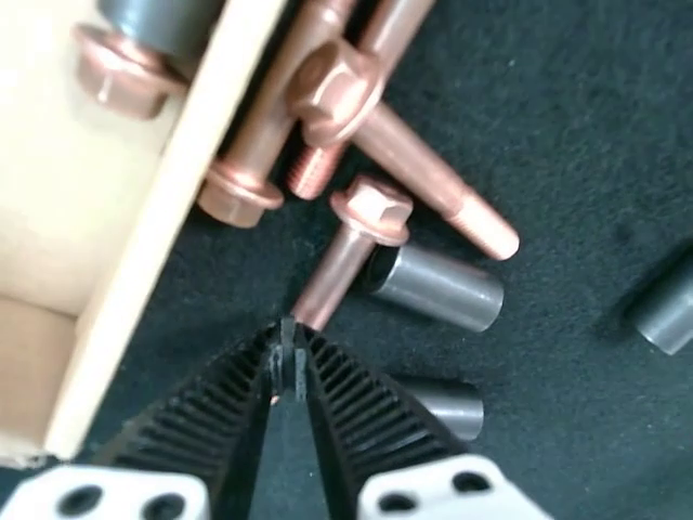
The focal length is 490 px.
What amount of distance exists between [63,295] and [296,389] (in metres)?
0.07

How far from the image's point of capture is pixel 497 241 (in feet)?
0.48

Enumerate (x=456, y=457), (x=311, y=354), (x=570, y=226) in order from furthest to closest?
(x=570, y=226) → (x=311, y=354) → (x=456, y=457)

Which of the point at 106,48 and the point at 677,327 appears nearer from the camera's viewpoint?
the point at 106,48

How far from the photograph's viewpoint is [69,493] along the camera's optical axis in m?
0.07

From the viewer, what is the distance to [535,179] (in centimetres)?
14.6

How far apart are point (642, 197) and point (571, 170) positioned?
0.03 meters

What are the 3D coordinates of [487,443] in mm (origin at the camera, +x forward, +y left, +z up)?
(207, -63, -80)

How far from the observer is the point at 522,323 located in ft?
0.57

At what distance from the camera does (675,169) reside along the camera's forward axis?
0.15m

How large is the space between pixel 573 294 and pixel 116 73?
15.5cm

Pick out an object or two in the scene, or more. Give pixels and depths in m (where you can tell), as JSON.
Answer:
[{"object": "mat", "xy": [563, 107], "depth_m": 0.136}, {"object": "cardboard box", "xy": [162, 228]}]

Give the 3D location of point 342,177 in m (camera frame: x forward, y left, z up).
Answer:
(0.134, -0.002, 0.021)

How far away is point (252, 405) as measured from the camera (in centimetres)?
9.7

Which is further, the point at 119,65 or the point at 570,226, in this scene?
the point at 570,226

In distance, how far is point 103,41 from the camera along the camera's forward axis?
9.5 cm

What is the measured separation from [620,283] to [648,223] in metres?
0.02

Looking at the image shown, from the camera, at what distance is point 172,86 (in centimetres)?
10.1
